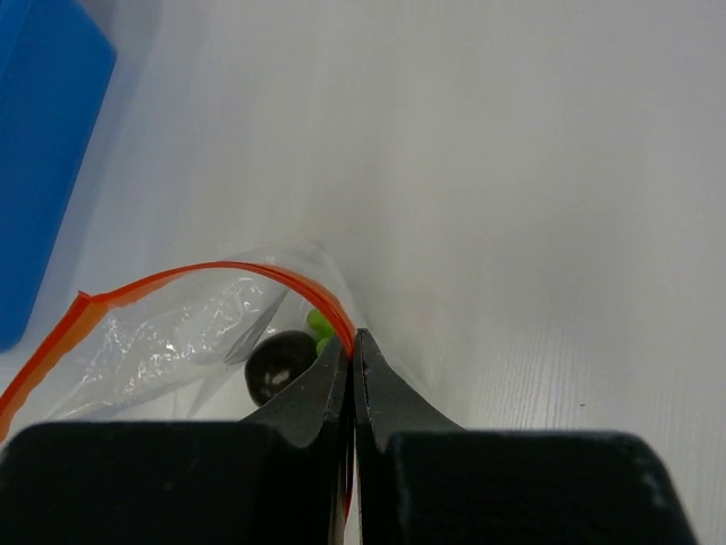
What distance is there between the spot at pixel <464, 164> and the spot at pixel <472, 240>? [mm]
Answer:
67 mm
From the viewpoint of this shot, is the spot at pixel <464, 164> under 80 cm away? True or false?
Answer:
true
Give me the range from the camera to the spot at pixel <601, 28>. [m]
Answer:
0.382 m
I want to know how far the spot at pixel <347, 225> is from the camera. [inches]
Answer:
15.3 in
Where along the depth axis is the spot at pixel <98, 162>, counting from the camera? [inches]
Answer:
17.4 in
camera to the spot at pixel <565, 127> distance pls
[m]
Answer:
0.373 m
